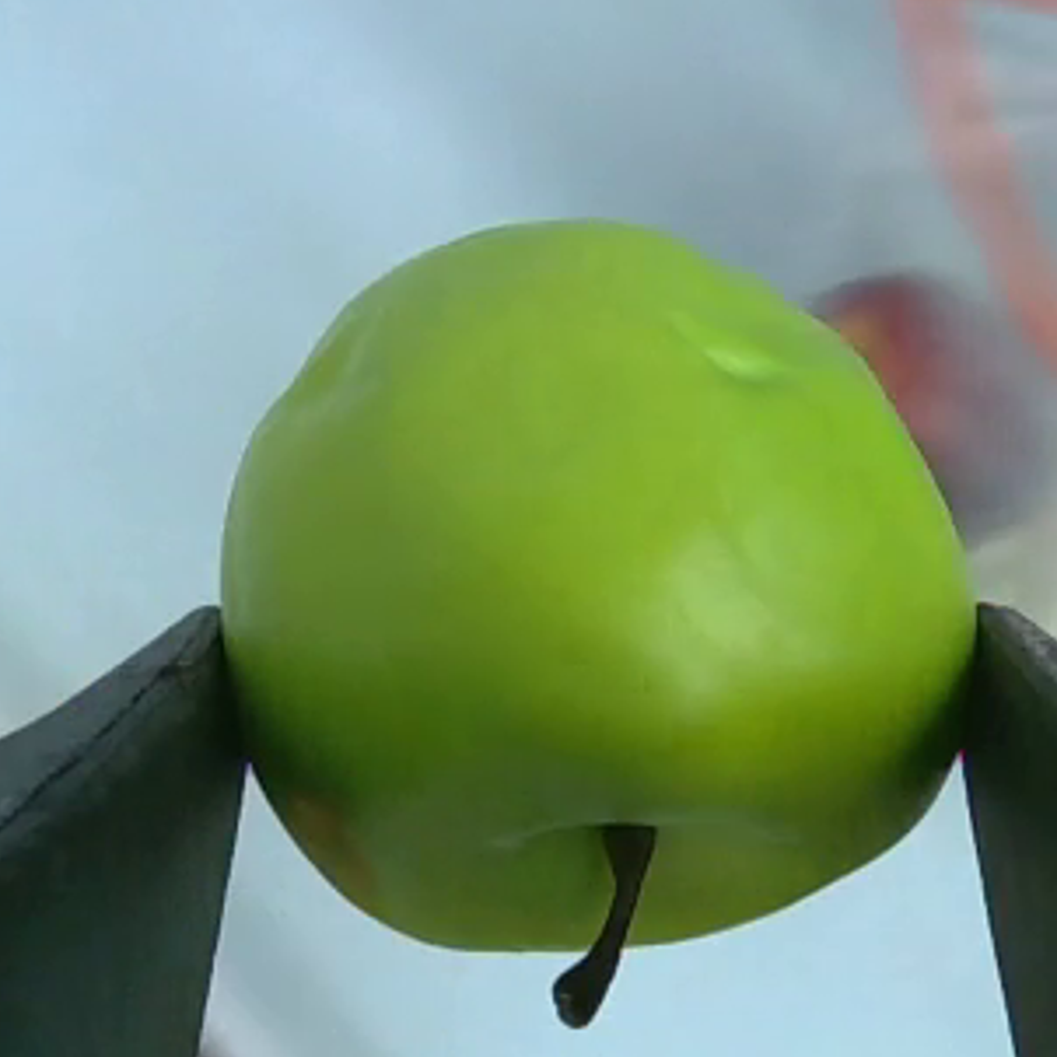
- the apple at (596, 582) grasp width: 70mm
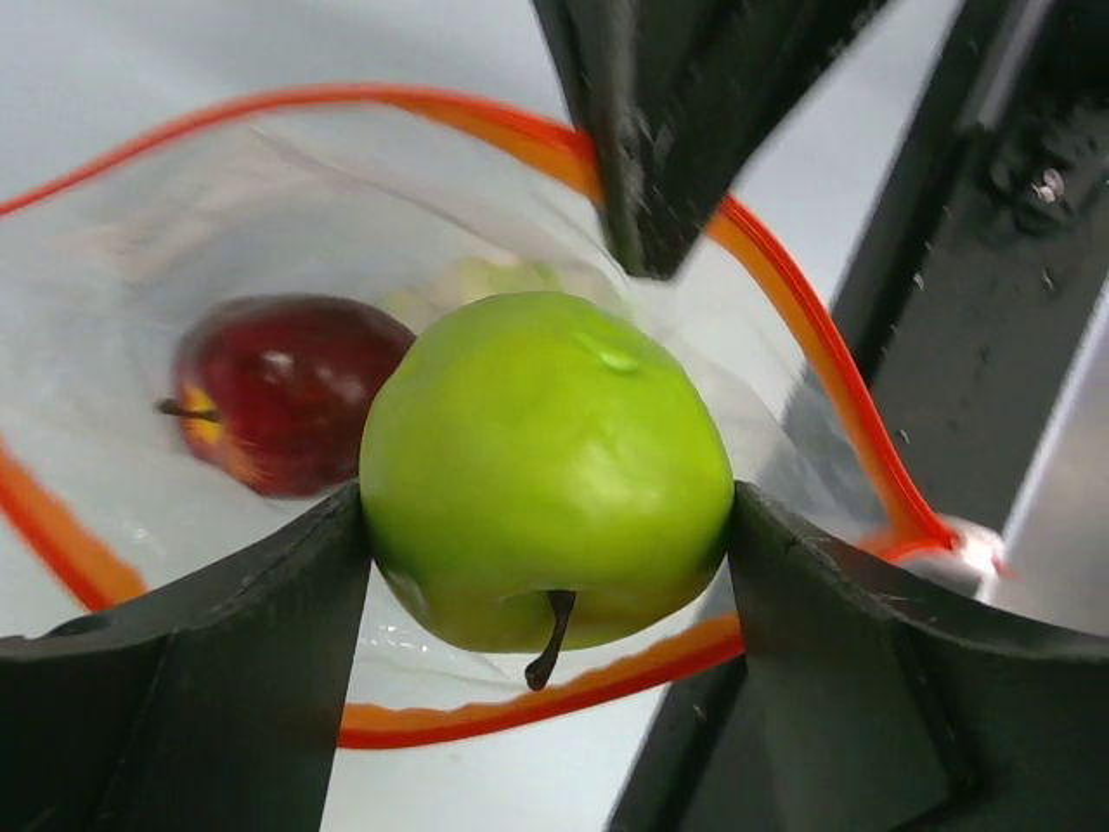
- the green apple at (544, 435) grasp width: 71mm
